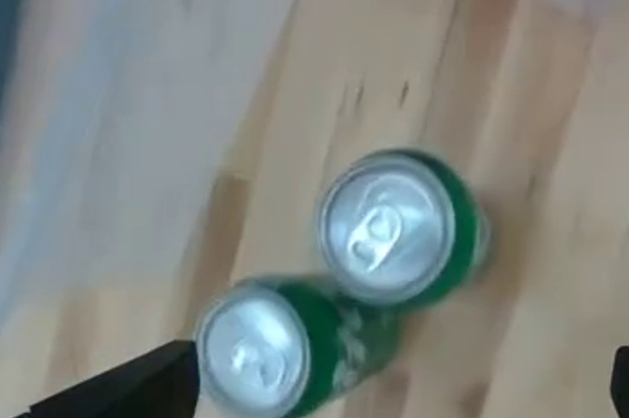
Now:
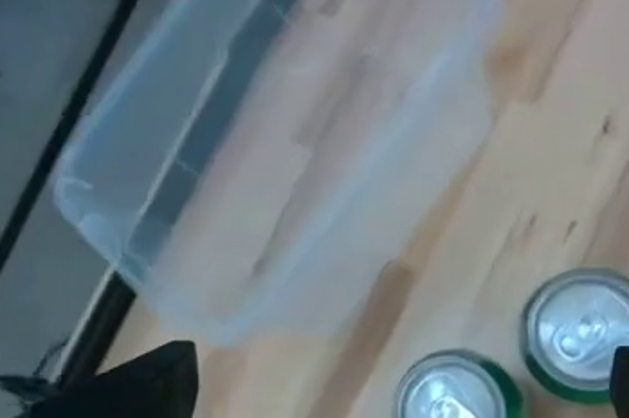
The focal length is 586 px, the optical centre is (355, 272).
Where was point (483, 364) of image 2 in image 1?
[283, 290]
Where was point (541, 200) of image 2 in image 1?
[368, 66]
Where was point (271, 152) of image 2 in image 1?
[66, 68]
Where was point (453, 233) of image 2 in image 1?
[280, 125]
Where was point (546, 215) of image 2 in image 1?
[377, 83]
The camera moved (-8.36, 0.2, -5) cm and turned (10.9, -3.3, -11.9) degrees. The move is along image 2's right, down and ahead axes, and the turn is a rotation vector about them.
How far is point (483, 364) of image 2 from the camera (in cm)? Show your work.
Same point in image 1: (283, 290)
Lens distortion: small
Without the rotation = (283, 290) rotated by (-10.9, 3.3, 11.9) degrees = (302, 390)
Disparity in x = 302 - 483 = -181 px
Pixels from centre = 302 - 355 = -53 px
Depth = (focal length * move right - pixels from centre * move ahead) / disparity = (586 * (-8.36) - (-53) * (-5)) / (-181) = (-4898.96 - 265) / (-181) = -5163.96 / (-181) = 28.5 cm
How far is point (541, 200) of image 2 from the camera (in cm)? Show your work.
Same point in image 1: (368, 66)
Lens distortion: small
Without the rotation = (368, 66) rotated by (-10.9, 3.3, 11.9) degrees = (430, 193)
Disparity in x = 430 - 541 = -111 px
Pixels from centre = 430 - 355 = 75 px
Depth = (focal length * move right - pixels from centre * move ahead) / disparity = (586 * (-8.36) - 75 * (-5)) / (-111) = (-4898.96 - (-375)) / (-111) = -4523.96 / (-111) = 40.8 cm
